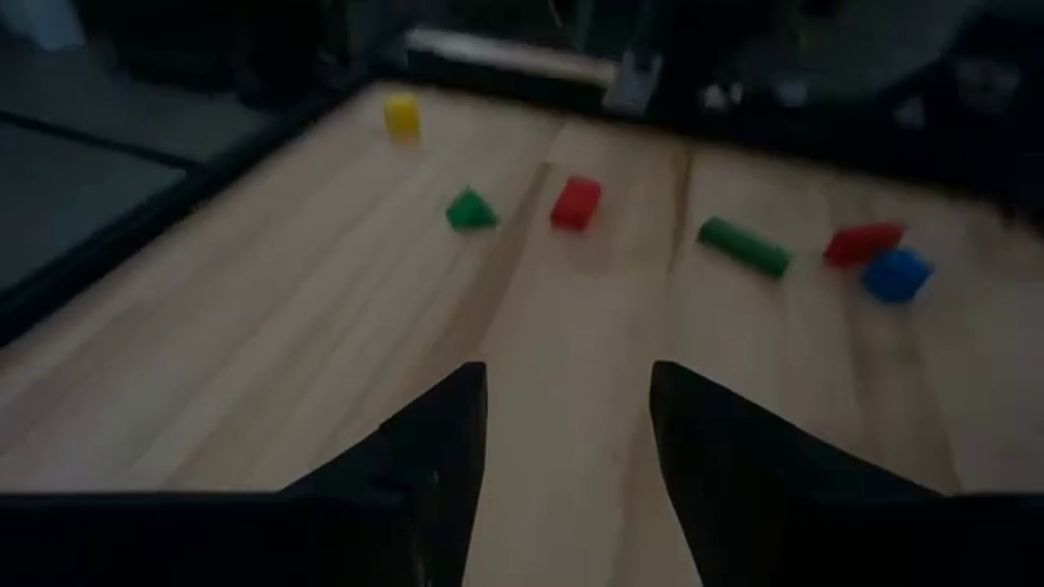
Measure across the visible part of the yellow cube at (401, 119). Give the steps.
True span ~ 4.5 cm
Edge pixels: (401, 95), (401, 139)
Span in the image = 139 - 95 = 44 px
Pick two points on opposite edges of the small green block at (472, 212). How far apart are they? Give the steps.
True span ~ 3.6 cm
Edge pixels: (457, 229), (485, 200)
Span in the image = sqrt((485 - 457)**2 + (229 - 200)**2) = 40 px
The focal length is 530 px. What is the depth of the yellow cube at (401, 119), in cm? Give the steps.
Distance = focal length * true span / span in the image = 530 * 4.5 / 44 = 54.2 cm
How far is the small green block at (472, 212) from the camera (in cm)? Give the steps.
Distance = focal length * true span / span in the image = 530 * 3.6 / 40 = 47.7 cm
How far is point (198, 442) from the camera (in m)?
0.289
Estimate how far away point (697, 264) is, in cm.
43.3
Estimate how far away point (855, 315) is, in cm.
40.2
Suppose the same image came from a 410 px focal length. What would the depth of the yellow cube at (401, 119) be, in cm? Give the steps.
Distance = focal length * true span / span in the image = 410 * 4.5 / 44 = 41.9 cm
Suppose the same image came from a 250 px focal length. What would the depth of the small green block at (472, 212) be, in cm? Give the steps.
Distance = focal length * true span / span in the image = 250 * 3.6 / 40 = 22.5 cm
